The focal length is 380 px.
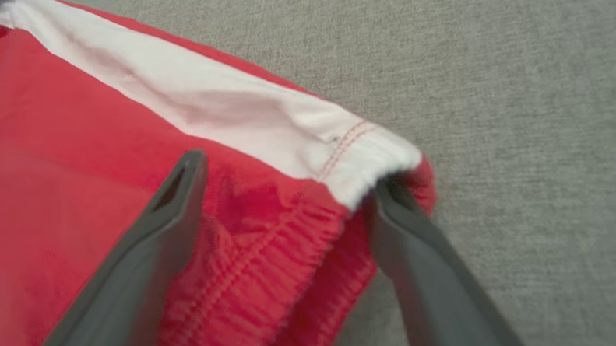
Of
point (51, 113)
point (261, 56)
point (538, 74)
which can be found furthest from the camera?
point (51, 113)

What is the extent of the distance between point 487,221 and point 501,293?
1.9cm

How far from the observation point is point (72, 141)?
173 millimetres

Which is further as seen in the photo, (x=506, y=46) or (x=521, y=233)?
(x=506, y=46)

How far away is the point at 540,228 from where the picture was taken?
0.109 m

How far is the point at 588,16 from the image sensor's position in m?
0.125

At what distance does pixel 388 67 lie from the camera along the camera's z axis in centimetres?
14.1

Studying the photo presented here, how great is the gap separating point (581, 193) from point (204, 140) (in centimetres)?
11.9

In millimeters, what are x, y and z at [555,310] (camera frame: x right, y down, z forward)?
(60, 33, 103)

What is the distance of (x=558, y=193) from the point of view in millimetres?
111

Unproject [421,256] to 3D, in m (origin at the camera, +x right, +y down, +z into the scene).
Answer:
(0.021, 0.016, 0.078)

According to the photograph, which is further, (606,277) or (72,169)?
(72,169)

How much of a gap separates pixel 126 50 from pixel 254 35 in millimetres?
63

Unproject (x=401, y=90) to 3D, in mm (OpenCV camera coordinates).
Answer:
(32, -29, 136)

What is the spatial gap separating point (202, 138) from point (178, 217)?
0.071 m

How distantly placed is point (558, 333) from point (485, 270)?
0.066ft

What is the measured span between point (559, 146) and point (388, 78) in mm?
55

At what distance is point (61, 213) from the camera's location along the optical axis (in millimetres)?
152

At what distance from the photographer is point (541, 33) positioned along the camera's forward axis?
0.128m

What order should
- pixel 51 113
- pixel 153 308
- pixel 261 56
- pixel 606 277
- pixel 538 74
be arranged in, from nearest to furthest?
1. pixel 153 308
2. pixel 606 277
3. pixel 538 74
4. pixel 261 56
5. pixel 51 113

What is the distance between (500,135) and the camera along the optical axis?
0.120m

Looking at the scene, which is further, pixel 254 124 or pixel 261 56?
pixel 261 56

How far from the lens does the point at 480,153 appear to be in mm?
120
